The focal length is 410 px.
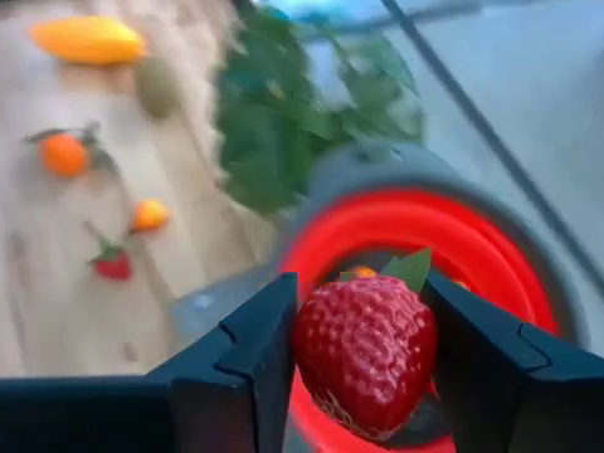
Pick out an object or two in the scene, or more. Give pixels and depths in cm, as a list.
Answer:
- red strawberry (365, 352): 8.1 cm
- red colander (500, 272): 27.7 cm

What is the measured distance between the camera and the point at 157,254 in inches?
17.54

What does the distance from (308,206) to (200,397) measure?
0.20 metres

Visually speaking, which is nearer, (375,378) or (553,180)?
(375,378)

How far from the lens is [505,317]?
0.07m

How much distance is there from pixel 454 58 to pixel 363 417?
220.4 cm

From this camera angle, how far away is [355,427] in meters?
0.08

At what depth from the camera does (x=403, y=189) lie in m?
0.27

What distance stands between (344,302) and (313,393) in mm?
21

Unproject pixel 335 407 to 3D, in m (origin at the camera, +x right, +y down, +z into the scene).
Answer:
(0.007, 0.037, 0.083)

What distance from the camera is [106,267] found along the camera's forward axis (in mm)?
413

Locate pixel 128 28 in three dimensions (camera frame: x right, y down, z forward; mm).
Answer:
(-214, -247, 519)

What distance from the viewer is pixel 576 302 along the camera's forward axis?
243 mm

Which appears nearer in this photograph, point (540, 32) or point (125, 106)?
point (125, 106)

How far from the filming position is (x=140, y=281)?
0.43 meters

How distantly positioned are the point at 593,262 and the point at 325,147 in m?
1.73

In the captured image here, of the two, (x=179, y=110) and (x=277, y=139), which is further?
(x=179, y=110)

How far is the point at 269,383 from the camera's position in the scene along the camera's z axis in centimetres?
7.2
